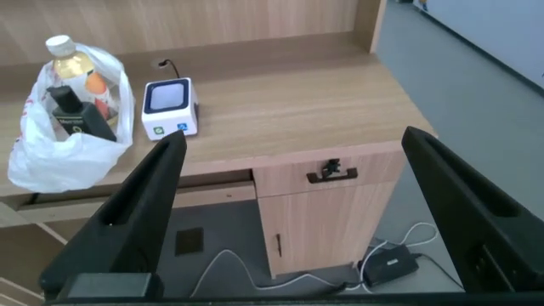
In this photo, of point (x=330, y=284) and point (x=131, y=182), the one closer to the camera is point (x=131, y=182).
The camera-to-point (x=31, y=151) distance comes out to 15.3 in.
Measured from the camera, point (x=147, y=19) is 28.4 in away.
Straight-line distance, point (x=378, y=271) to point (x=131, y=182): 46.0 in.
